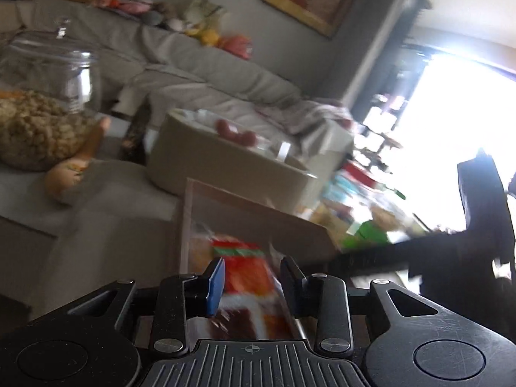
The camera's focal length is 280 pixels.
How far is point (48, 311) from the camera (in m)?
0.171
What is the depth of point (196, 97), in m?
1.436
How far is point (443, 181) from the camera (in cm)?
258.0
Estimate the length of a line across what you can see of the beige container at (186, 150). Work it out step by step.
True size ≈ 22.6 cm
Edge pixels: (155, 143), (299, 203)
Size in the image = √((299 − 155)² + (203 − 143)²) = 156 px
